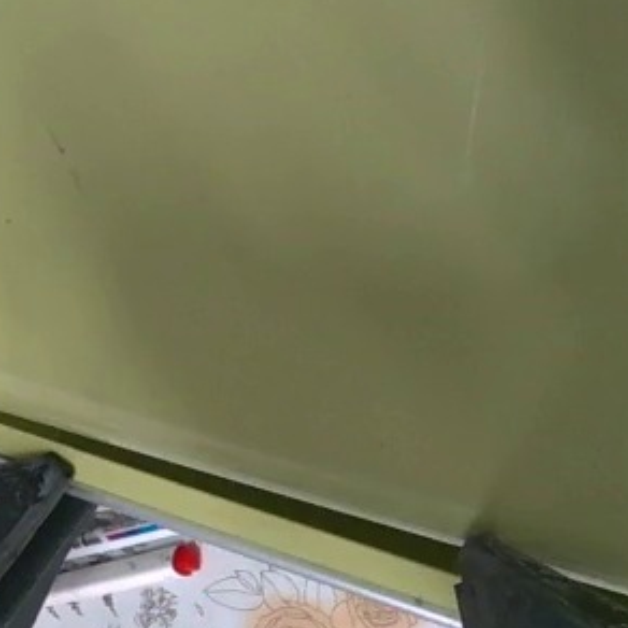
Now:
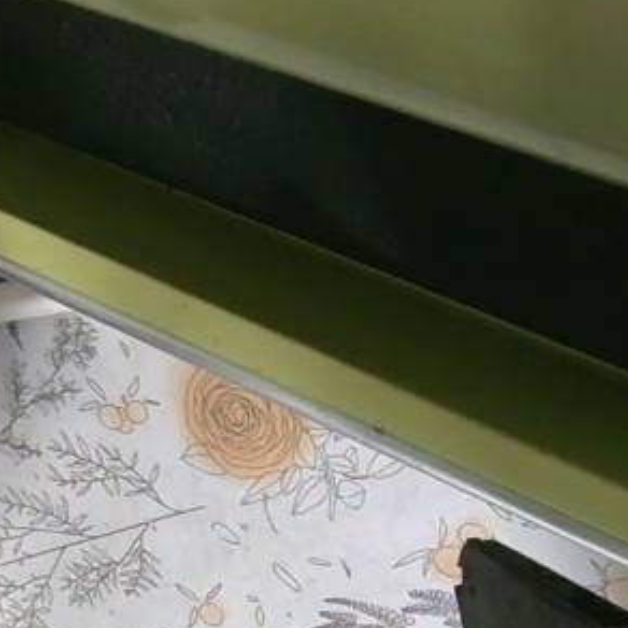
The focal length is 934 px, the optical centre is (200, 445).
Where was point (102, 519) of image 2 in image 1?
out of view
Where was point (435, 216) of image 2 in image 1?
hidden
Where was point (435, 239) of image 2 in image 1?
hidden
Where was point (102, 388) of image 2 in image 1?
out of view
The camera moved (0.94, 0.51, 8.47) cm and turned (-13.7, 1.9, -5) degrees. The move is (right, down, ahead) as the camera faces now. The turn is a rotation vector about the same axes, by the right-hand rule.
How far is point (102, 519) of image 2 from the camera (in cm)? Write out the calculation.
Same point in image 1: out of view, so can't triangulate
Depth ≈ 33.2 cm
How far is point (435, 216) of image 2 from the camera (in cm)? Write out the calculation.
Same point in image 1: hidden, so can't triangulate
Depth ≈ 23.1 cm
